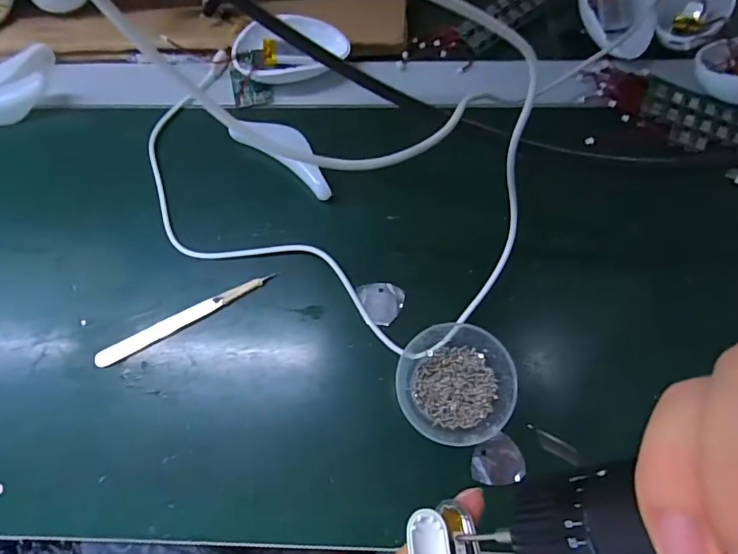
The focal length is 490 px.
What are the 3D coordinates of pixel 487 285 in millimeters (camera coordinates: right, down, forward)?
(75, 5, 306)

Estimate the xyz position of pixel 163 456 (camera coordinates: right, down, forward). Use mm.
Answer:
(-129, 113, 306)

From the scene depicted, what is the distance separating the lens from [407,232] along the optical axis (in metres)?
0.343

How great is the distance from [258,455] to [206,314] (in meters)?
0.098

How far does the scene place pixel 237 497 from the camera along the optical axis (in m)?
0.300

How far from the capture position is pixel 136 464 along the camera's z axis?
305mm

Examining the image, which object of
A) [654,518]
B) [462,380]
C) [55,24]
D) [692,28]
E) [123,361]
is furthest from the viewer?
[55,24]

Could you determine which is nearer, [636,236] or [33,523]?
[33,523]

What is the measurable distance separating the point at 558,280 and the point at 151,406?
0.931 ft

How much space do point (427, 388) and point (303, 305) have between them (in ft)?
0.322

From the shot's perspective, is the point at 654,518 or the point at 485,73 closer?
the point at 654,518

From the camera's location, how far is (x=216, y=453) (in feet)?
1.009

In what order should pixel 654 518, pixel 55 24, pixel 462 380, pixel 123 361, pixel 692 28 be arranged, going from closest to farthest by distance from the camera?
pixel 654 518 < pixel 462 380 < pixel 123 361 < pixel 692 28 < pixel 55 24

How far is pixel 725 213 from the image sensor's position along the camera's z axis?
1.104ft

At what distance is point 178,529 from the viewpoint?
292mm

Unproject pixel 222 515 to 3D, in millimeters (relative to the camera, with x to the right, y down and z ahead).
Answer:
(-89, 145, 297)

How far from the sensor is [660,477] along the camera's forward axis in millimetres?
108

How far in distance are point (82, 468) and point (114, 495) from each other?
0.089 ft

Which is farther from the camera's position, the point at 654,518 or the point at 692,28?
the point at 692,28

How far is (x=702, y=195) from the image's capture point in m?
0.342

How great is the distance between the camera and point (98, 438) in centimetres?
30.9

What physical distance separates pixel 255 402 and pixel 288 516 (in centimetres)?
7.1

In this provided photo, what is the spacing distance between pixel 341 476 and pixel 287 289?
0.125 m
